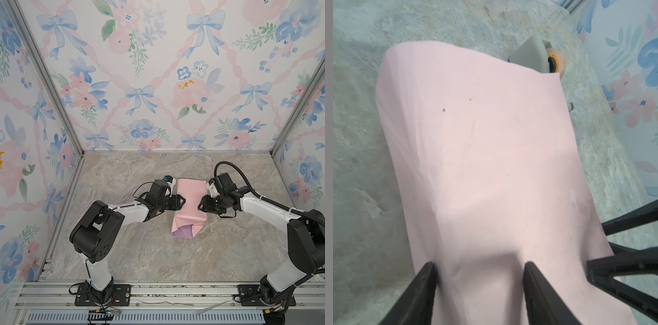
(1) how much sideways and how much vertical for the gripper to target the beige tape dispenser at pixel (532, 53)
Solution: 0.075 meters right / 0.106 meters up.
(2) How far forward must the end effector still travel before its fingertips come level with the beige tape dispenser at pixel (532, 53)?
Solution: About 0.232 meters.
